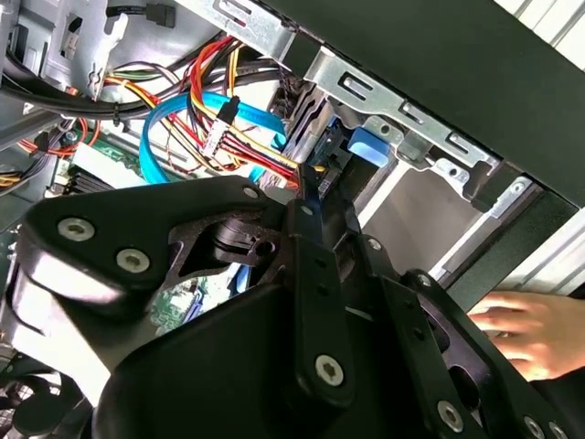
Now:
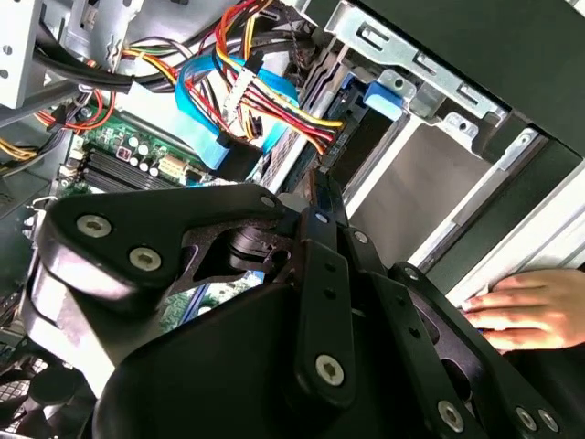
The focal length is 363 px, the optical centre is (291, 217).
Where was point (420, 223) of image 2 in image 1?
[412, 258]
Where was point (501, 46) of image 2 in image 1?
[492, 96]
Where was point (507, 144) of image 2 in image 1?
[500, 192]
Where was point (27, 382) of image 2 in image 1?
[12, 411]
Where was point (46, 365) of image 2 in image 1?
[32, 391]
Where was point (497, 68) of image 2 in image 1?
[488, 118]
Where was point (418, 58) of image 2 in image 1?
[404, 108]
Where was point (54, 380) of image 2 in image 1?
[39, 408]
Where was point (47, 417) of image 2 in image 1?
out of view
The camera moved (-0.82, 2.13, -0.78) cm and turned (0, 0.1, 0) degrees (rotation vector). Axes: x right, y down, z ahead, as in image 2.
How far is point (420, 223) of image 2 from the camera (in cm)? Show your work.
Match in image 1: (412, 258)
Lens distortion: small
Without the rotation = (412, 258) rotated by (0, -0.1, 0) degrees = (411, 258)
Disparity in y = 258 - 223 = 35 px
Pixels from centre = 258 - 217 = 41 px
Depth = (focal length · move down - pixels from centre · move ahead) / disparity = (363 · 2.13 - 41 · (-0.78)) / 35 = (773.19 - (-31.98)) / 35 = 805.17 / 35 = 23.0 cm
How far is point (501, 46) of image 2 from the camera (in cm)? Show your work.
Match in image 1: (492, 96)
Lens distortion: small
Without the rotation = (492, 96) rotated by (0, -0.1, 0) degrees = (491, 96)
Disparity in y = 96 - 46 = 50 px
Pixels from centre = 96 - 217 = -121 px
Depth = (focal length · move down - pixels from centre · move ahead) / disparity = (363 · 2.13 - (-121) · (-0.78)) / 50 = (773.19 - 94.38) / 50 = 678.81 / 50 = 13.6 cm
